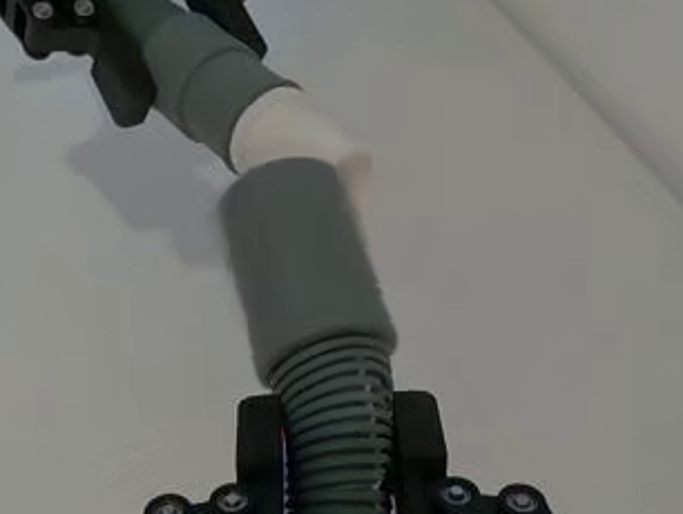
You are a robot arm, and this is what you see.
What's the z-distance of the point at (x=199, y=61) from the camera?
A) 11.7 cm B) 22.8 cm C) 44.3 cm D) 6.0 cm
B
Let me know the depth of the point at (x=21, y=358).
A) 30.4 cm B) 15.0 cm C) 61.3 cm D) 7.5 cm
A
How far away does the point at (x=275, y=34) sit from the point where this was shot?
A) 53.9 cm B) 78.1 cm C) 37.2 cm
A
